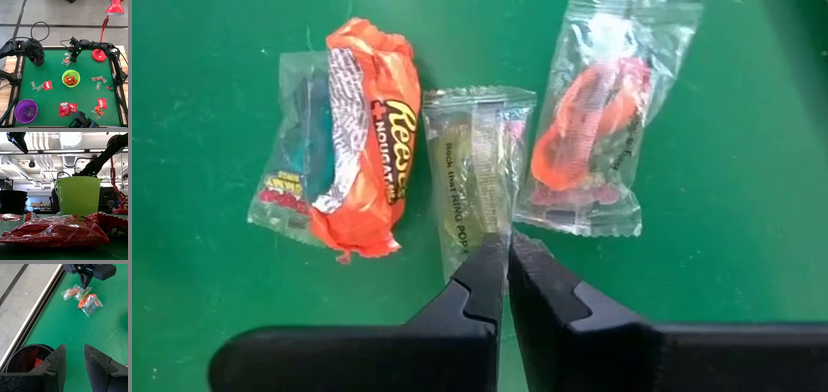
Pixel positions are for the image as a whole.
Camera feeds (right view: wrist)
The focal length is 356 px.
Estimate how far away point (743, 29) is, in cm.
10.7
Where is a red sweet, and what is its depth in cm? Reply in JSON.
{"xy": [600, 129], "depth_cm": 10.7}
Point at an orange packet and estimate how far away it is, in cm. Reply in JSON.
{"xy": [371, 130], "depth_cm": 11.2}
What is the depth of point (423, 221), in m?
0.13
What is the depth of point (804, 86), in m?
0.10
